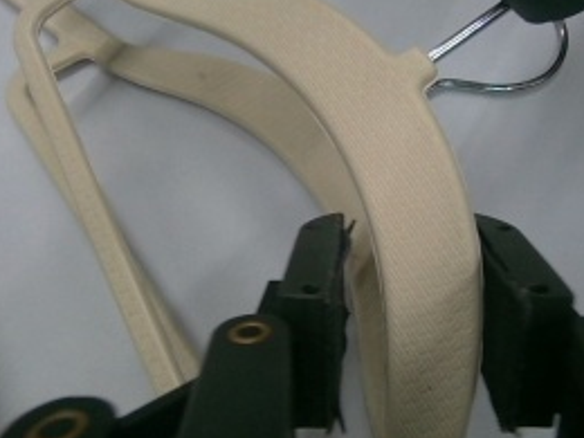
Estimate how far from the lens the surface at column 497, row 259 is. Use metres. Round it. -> 0.08 m.
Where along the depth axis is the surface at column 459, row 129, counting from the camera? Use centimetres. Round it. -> 13 cm.
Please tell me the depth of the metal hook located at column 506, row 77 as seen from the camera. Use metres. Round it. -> 0.14 m.
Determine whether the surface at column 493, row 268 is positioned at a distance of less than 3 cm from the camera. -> No.
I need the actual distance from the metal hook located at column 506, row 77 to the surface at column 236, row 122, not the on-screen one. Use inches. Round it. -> 3 in.
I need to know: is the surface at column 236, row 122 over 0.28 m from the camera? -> No.
